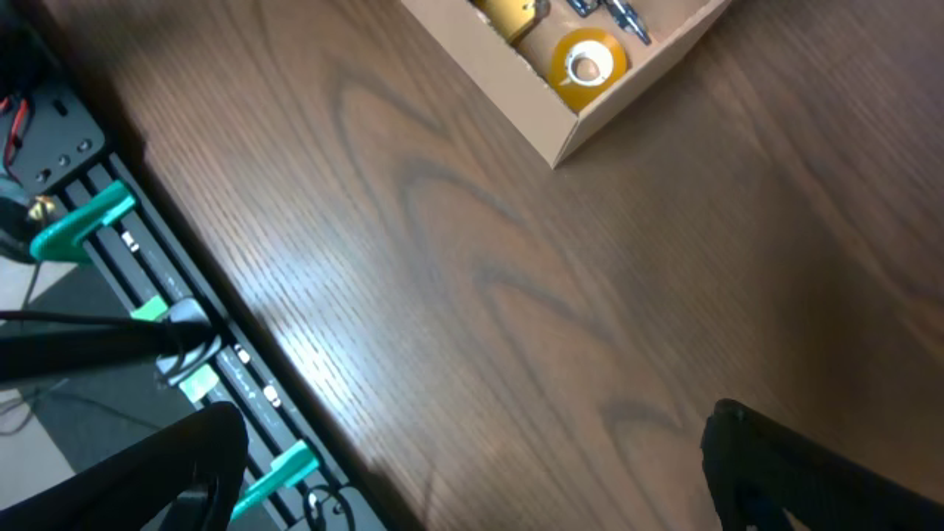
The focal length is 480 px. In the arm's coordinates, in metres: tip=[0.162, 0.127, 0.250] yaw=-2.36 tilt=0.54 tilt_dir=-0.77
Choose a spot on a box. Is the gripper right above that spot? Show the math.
Box: pixel (506, 68)
Where the gripper would land: (473, 348)
Offset right in the image ≈ 0.020 m
Offset up in the image ≈ 0.175 m
Image right, in the arm's axes = (cos(yaw), sin(yaw)) = (cos(-2.36), sin(-2.36)) = (-0.710, -0.704)
Image up, in the arm's axes = (-sin(yaw), cos(yaw)) = (0.704, -0.710)
Move = offset right × image right + offset up × image up = 0.020 × (-0.710, -0.704) + 0.175 × (0.704, -0.710) = (0.109, -0.138) m
New position = tip + move = (0.162, 0.127) + (0.109, -0.138) = (0.271, -0.011) m
Length of the move = √(0.109² + (-0.138)²) = 0.176 m
Lined up (within 0.02 m)? 0.176 ≥ 0.02, so no
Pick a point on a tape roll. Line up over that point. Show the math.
Tape roll: pixel (592, 64)
Where the gripper would land: (473, 348)
Offset right in the image ≈ 0.088 m
Offset up in the image ≈ 0.212 m
Image right, in the arm's axes = (cos(yaw), sin(yaw)) = (cos(-2.36), sin(-2.36)) = (-0.710, -0.704)
Image up, in the arm's axes = (-sin(yaw), cos(yaw)) = (0.704, -0.710)
Move = offset right × image right + offset up × image up = 0.088 × (-0.710, -0.704) + 0.212 × (0.704, -0.710) = (0.087, -0.212) m
New position = tip + move = (0.162, 0.127) + (0.087, -0.212) = (0.249, -0.085) m
Length of the move = √(0.087² + (-0.212)²) = 0.229 m
Lined up before moving (within 0.02 m)? 0.229 ≥ 0.02, so no
